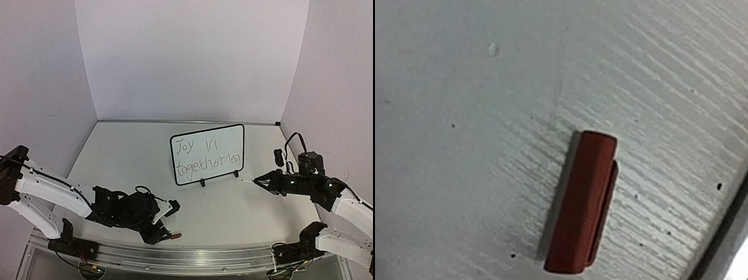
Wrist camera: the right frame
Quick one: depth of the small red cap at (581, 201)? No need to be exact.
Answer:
0.14 metres
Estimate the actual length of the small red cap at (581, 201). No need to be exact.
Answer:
0.04 metres
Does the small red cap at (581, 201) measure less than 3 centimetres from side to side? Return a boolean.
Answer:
True
